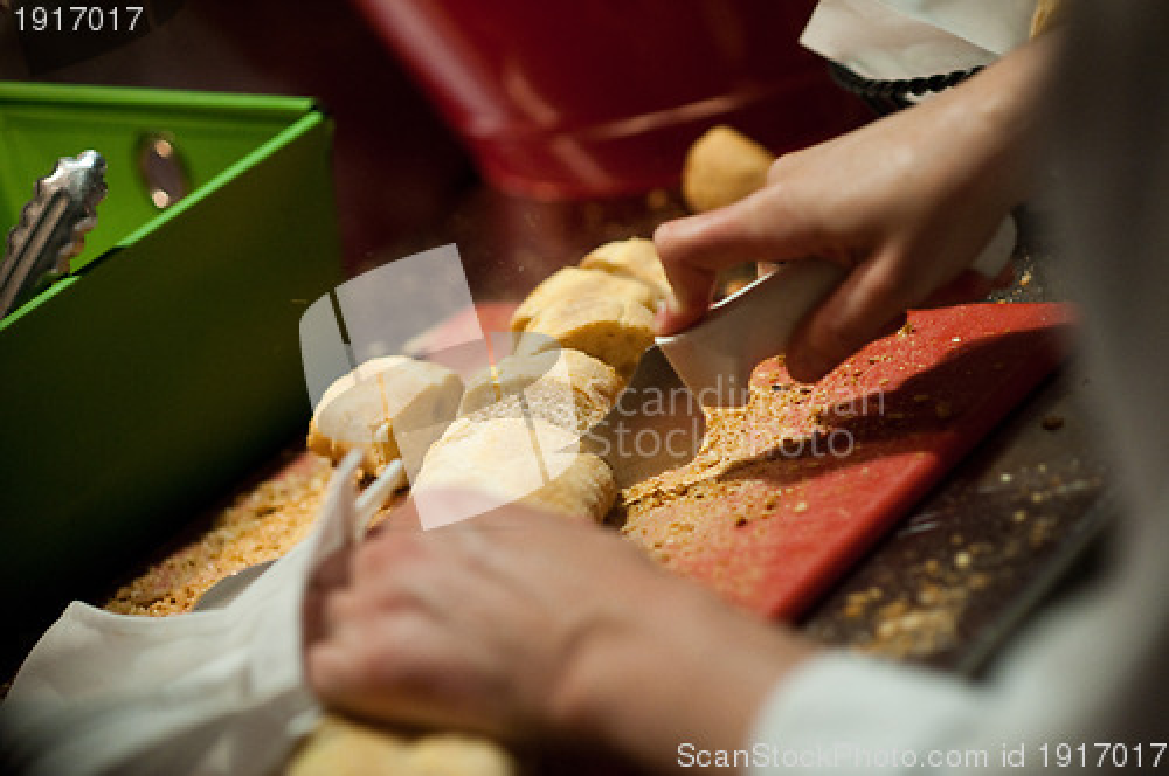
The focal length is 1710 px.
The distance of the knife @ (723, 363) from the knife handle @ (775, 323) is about 1.0 inches.
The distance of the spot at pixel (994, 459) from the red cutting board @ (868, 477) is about 1.9 inches.
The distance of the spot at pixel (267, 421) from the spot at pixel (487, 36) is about 10.9 inches.
